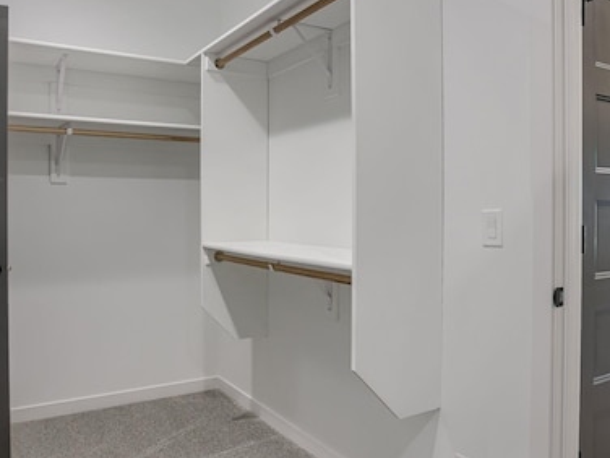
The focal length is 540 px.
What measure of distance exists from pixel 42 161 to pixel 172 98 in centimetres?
88

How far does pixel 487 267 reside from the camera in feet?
5.96

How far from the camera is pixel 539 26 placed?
1666 mm

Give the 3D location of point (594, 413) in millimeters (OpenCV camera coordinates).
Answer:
(969, 625, 2000)

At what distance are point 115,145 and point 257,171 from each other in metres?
0.94

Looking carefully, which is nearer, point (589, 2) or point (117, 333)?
point (589, 2)

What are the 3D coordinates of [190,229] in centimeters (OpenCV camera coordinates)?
(-74, 0, 341)

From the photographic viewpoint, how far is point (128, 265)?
10.5 ft

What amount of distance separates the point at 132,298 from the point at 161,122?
1.09 m

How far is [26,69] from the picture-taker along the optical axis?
9.24 feet

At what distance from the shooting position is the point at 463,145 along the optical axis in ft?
6.15

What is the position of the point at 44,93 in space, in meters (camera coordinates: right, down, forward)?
(-1.46, -0.76, 2.88)

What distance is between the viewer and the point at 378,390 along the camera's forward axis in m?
1.79

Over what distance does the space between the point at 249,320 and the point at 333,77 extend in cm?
132

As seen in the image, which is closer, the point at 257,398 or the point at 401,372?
the point at 401,372

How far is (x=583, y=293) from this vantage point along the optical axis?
1.92 metres

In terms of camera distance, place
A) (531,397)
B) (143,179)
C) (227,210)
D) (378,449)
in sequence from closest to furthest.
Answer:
1. (531,397)
2. (378,449)
3. (227,210)
4. (143,179)

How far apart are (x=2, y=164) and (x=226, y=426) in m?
1.77

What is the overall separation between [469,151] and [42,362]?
2.50 metres

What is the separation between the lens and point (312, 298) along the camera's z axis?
2609mm

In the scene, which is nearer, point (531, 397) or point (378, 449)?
point (531, 397)

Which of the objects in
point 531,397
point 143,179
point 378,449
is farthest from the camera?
point 143,179

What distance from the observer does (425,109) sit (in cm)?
189
